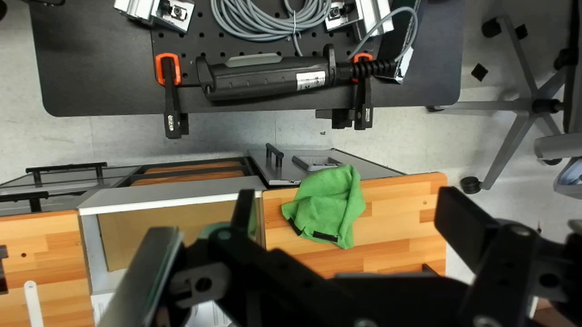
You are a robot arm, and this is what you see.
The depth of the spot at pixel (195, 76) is 457 mm.
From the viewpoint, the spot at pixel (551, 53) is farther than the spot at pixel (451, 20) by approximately 832 mm.
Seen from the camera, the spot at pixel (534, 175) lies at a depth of 1438 mm.
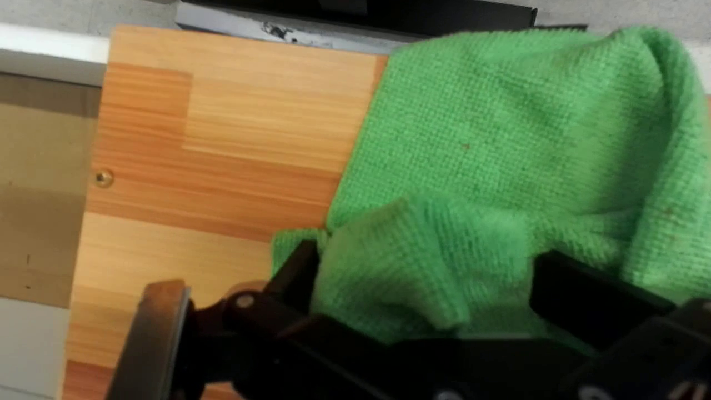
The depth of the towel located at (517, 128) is 145 mm.
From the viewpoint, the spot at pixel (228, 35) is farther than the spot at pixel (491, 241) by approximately 35 mm.
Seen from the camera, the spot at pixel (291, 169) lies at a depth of 160 mm.
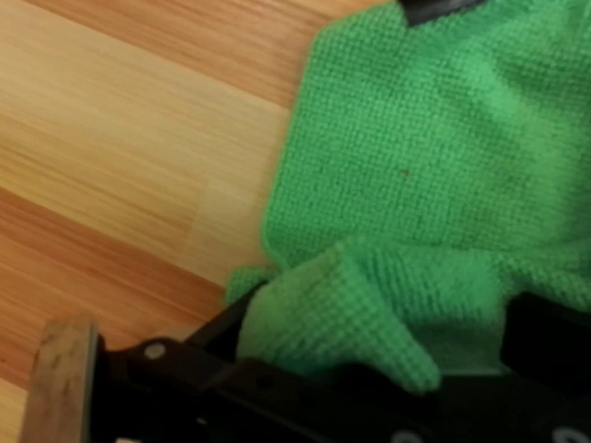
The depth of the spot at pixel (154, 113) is 153 mm.
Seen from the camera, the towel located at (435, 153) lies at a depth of 139 mm.
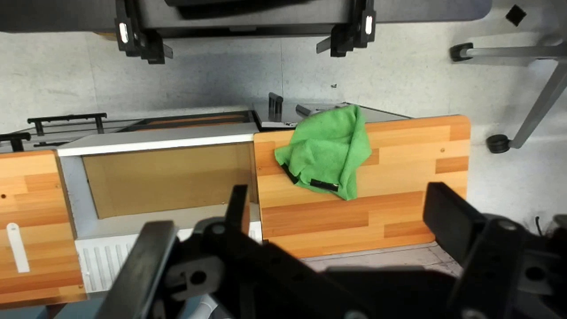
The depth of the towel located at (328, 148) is 540 mm.
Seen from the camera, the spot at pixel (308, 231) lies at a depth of 608 mm.
